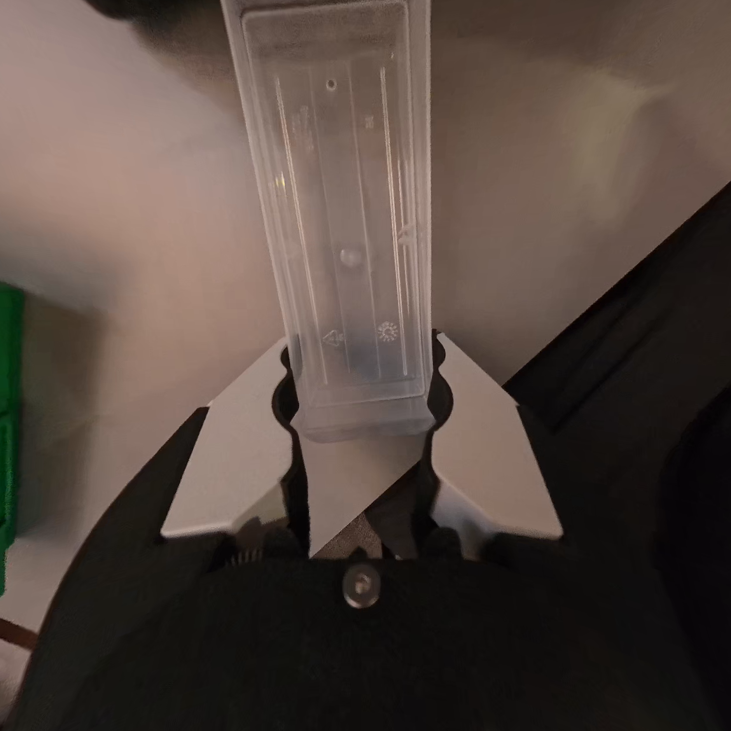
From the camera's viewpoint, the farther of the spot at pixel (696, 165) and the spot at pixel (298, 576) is the spot at pixel (696, 165).
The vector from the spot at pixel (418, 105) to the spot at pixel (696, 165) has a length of 14.5 cm.
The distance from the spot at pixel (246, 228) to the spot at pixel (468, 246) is 11.3 cm.
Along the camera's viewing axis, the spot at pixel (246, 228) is 15.6 cm out.
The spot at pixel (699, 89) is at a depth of 14.2 cm.
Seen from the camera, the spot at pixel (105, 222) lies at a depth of 15.3 cm.
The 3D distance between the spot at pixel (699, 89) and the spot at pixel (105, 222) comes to 28.3 cm.
